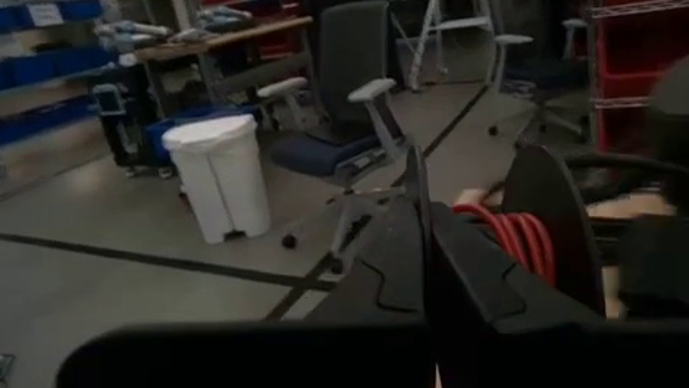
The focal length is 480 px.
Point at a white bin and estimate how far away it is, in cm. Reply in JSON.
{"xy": [212, 146], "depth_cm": 232.8}
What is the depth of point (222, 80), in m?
3.379
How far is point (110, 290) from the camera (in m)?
2.258
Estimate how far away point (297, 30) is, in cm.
379.8
